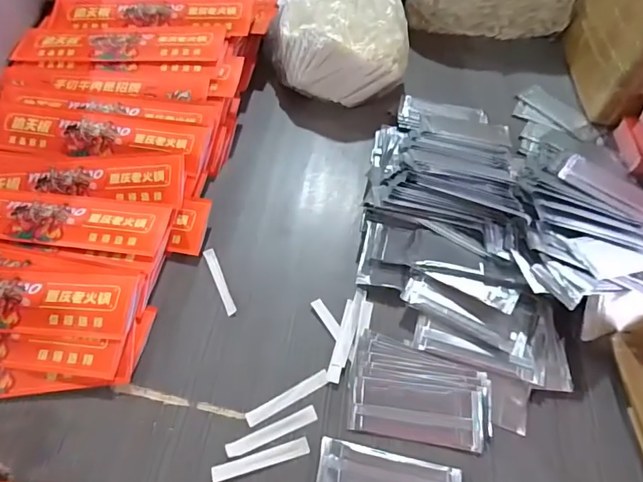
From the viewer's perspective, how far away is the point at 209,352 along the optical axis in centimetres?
48.2

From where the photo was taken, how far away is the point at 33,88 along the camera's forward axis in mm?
591

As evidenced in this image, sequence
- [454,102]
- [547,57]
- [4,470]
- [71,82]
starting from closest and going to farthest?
[4,470], [71,82], [454,102], [547,57]

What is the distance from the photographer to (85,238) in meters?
0.506

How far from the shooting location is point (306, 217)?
1.884 ft

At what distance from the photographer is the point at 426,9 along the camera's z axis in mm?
728

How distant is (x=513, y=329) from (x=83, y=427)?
0.442 meters

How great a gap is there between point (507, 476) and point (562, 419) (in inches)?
3.19

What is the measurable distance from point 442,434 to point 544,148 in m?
0.402

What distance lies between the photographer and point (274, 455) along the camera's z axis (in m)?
0.433

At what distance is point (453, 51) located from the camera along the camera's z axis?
806 millimetres

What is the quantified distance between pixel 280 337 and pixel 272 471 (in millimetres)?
126

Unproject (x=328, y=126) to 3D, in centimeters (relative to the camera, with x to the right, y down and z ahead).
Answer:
(0.8, -17.5, 65.2)

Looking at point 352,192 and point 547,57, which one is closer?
point 352,192

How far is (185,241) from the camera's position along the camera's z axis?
1.740 ft

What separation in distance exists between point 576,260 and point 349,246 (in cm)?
23.2

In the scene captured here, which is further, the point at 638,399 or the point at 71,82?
the point at 71,82

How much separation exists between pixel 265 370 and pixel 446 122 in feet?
1.371

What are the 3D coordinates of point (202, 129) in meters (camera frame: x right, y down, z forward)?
(-0.158, -0.148, 0.557)

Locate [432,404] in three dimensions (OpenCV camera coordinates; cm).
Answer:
(10.4, 15.5, 45.3)

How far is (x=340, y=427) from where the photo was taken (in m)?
0.445

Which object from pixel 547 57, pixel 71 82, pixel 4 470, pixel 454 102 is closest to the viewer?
pixel 4 470

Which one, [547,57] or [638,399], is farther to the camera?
[547,57]
